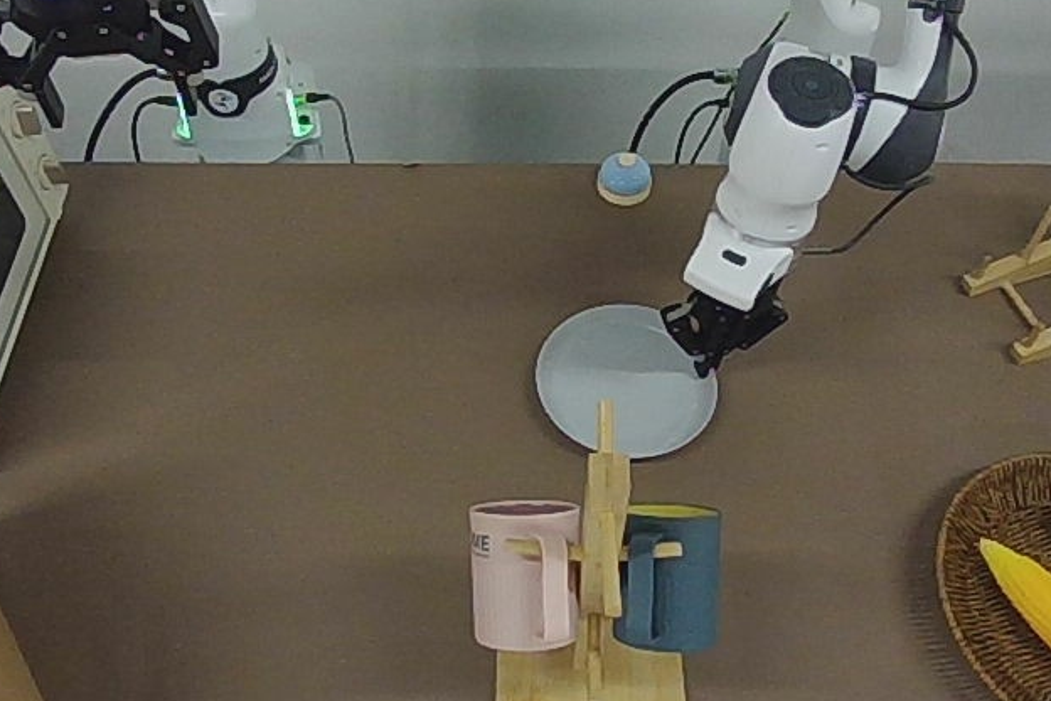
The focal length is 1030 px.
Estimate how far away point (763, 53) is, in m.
0.892
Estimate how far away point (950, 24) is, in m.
0.856
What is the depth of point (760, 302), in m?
0.949
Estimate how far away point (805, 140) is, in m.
0.800
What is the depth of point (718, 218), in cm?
89.6
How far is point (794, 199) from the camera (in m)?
0.840
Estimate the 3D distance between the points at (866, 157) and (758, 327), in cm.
21.0
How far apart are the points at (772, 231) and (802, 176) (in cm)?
6.3
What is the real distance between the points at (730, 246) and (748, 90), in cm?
13.2
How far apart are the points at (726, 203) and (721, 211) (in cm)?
1.1
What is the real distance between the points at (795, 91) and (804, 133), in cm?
3.3
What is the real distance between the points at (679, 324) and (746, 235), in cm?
14.8
